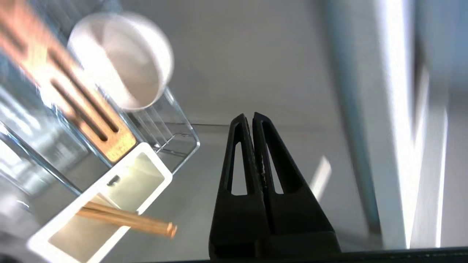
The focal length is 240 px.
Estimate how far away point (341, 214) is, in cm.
52.2
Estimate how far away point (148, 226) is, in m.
0.301
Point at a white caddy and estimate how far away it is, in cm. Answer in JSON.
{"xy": [161, 175], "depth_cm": 36.4}
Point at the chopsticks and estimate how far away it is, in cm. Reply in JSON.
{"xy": [128, 219], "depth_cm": 31.6}
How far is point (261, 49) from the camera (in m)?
0.329
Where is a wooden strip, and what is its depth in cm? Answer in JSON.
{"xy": [73, 91], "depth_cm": 29.0}
